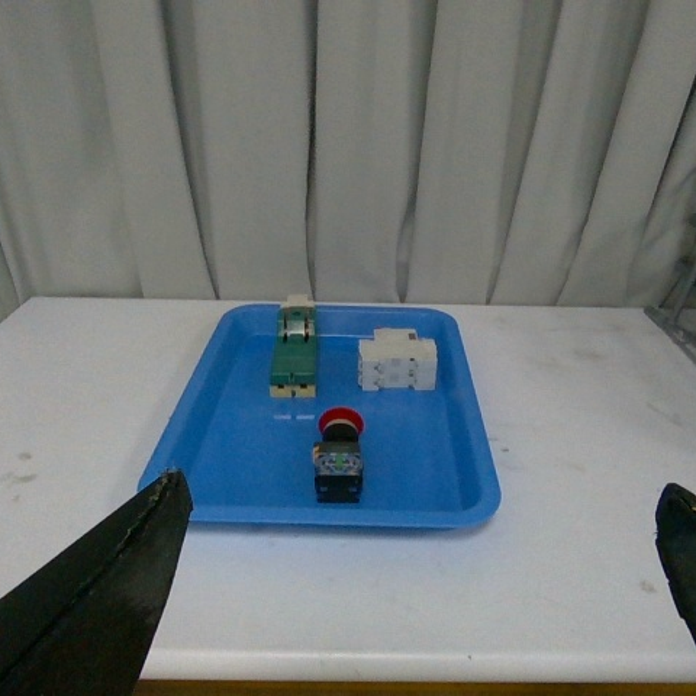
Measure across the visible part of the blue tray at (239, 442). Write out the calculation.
Actual span ~ 26.4 cm
Opposite edges: (175, 411), (481, 419)
Apparent span = sqrt((481 - 175)**2 + (419 - 411)**2) = 306 px
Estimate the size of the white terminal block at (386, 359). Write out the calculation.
Actual span ~ 7.7 cm
Opposite edges: (358, 359), (437, 359)
Apparent span = 437 - 358 = 79 px
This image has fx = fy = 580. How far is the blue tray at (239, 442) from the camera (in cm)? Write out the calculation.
Depth = focal length * actual span / apparent span = 580 * 26.4 / 306 = 50.0 cm
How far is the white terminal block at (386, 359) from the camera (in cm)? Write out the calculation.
Depth = focal length * actual span / apparent span = 580 * 7.7 / 79 = 56.5 cm
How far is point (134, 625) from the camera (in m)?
0.082
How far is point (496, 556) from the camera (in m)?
0.416
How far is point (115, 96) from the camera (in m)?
0.606
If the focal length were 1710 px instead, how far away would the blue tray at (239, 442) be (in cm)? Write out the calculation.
Depth = focal length * actual span / apparent span = 1710 * 26.4 / 306 = 147.5 cm
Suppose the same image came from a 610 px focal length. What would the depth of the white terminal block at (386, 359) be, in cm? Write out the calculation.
Depth = focal length * actual span / apparent span = 610 * 7.7 / 79 = 59.5 cm
